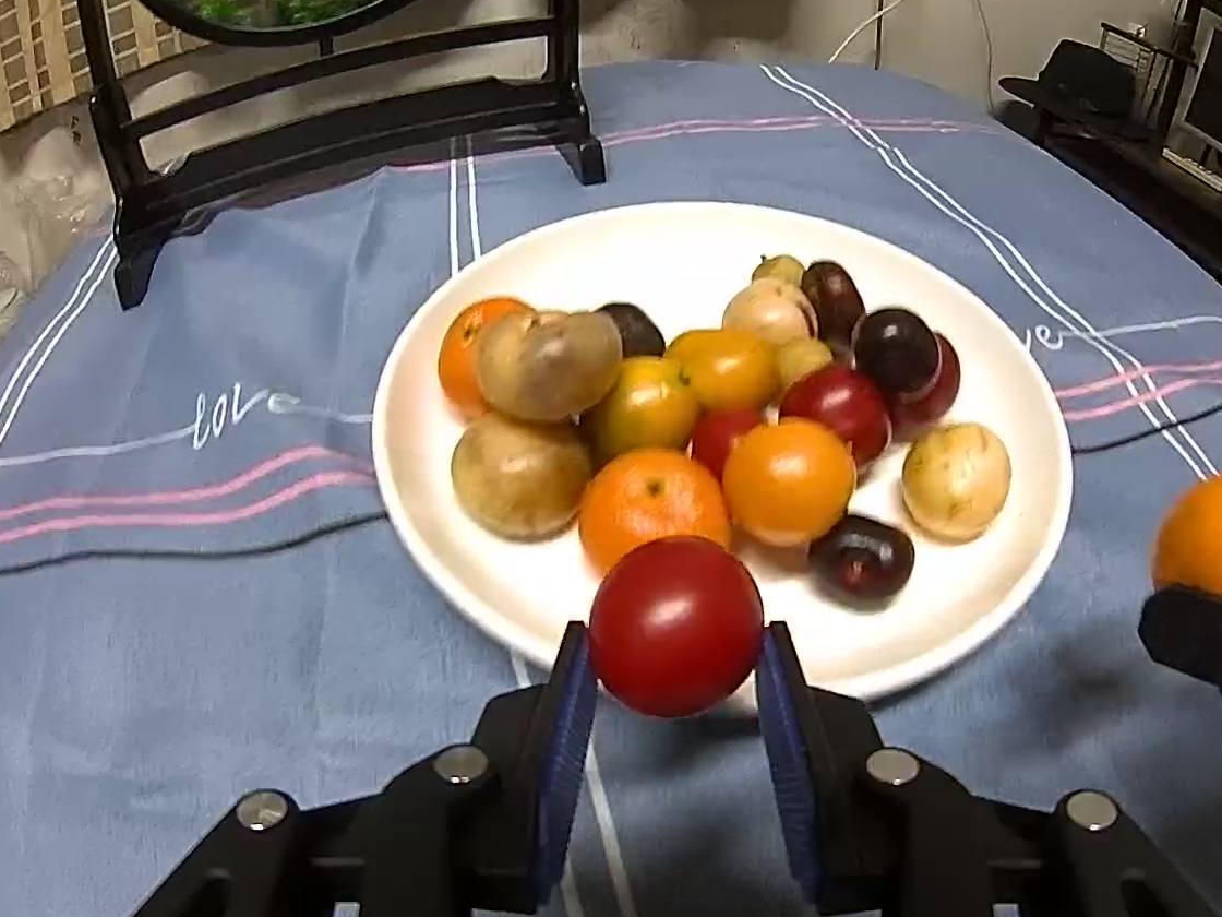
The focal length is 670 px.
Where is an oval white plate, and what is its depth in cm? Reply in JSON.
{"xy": [675, 260], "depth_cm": 31.4}
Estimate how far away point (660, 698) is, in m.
0.106
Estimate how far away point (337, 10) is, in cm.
33.0
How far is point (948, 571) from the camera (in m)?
0.208
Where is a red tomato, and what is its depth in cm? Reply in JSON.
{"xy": [675, 620], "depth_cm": 10.5}
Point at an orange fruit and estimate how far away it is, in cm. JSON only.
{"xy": [646, 497], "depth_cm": 18.5}
